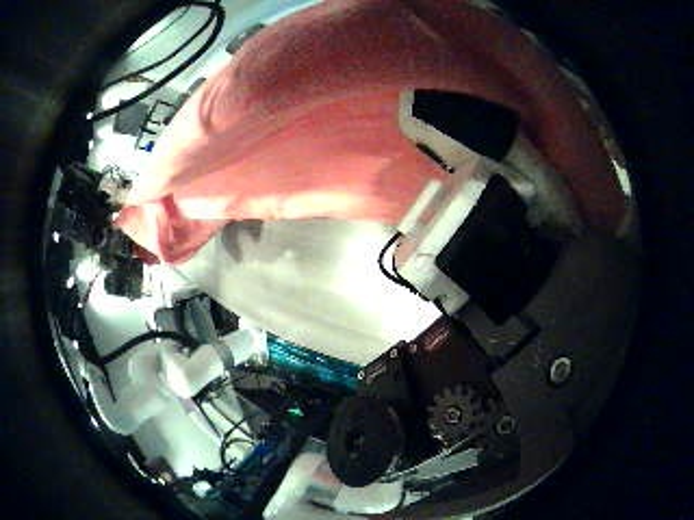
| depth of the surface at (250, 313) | 14.5 inches |
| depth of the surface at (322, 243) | 11.3 inches |
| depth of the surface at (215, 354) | 12.8 inches |
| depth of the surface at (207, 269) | 17.0 inches |
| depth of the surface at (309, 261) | 11.8 inches |
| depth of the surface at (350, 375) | 14.9 inches |
